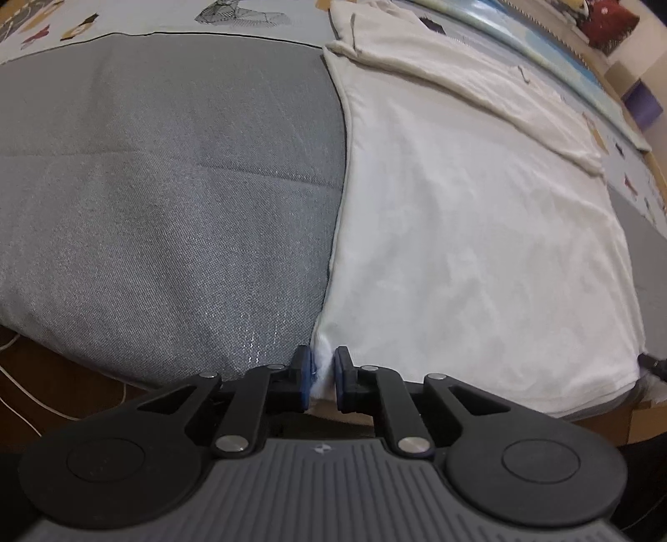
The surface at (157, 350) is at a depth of 15 cm.
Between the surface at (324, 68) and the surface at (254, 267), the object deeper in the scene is the surface at (324, 68).
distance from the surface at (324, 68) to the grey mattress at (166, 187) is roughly 21 cm
